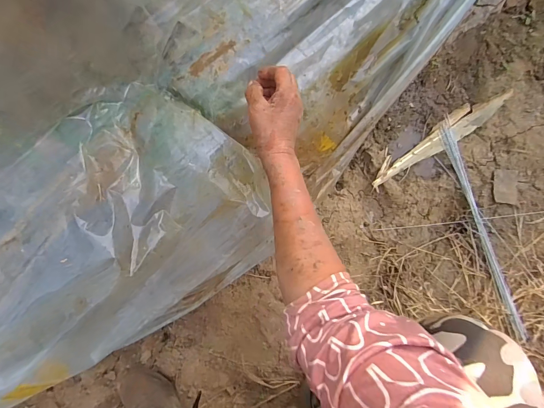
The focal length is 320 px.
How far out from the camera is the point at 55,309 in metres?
0.439

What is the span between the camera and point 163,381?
1.942 feet

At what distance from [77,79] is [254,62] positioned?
0.237m

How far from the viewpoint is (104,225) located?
43.9 centimetres

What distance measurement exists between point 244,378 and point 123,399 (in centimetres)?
22.5

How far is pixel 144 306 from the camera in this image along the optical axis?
0.490m

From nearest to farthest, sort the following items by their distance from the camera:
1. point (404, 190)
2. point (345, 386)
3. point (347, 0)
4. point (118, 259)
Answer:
1. point (345, 386)
2. point (118, 259)
3. point (347, 0)
4. point (404, 190)

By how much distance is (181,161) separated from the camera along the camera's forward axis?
0.465 meters

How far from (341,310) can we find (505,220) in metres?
0.566

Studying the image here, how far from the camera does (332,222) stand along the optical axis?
64.6 cm

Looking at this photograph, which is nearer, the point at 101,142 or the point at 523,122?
the point at 101,142

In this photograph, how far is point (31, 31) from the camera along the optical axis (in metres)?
0.317

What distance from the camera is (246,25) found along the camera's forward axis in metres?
0.462

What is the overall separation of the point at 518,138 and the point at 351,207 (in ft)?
1.297

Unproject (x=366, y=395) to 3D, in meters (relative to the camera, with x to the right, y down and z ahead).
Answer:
(0.068, 0.139, 0.232)

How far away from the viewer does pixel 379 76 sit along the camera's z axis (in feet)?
2.028

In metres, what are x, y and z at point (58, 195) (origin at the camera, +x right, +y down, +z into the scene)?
(-0.283, -0.011, 0.423)

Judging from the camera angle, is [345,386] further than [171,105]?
No

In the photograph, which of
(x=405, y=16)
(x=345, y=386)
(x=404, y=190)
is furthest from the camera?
(x=404, y=190)

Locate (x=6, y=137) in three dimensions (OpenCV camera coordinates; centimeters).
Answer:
(-35.2, -8.8, 42.3)

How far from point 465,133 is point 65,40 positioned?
0.733 metres

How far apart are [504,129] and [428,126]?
0.174 meters
